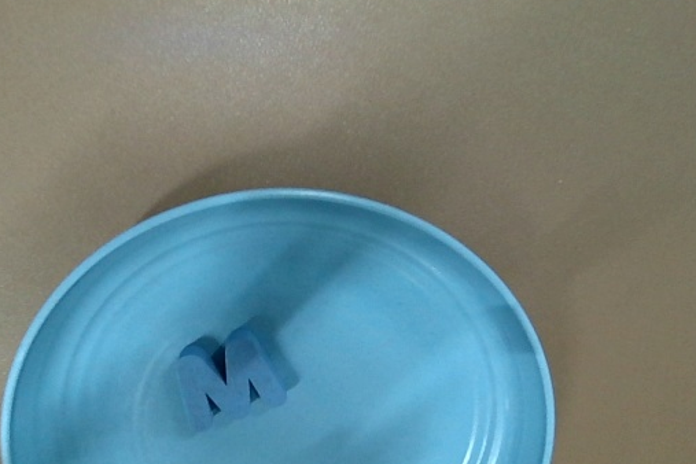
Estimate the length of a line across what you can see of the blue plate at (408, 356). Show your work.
Physical size: about 18.9 cm
Edges: (4, 402), (552, 402)
Apparent size = 552 - 4 = 548 px
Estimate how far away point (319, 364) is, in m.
0.204
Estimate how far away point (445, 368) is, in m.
0.205
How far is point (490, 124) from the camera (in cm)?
18.4
